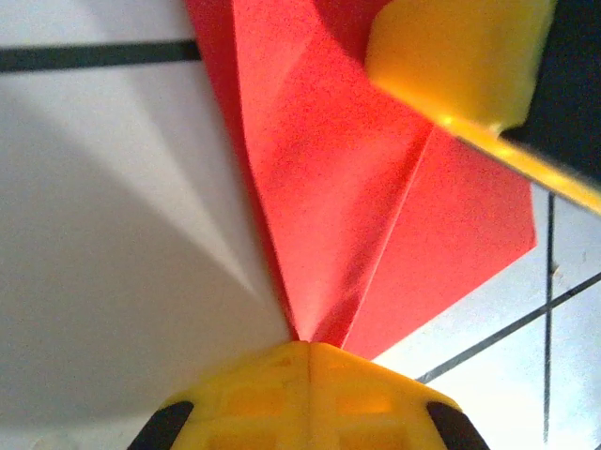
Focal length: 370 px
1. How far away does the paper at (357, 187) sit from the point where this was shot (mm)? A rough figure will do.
93 millimetres
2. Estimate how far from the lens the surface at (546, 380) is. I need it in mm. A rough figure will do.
155 millimetres
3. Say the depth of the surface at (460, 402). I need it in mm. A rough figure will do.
129 millimetres
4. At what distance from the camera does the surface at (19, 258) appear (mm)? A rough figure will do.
63 millimetres
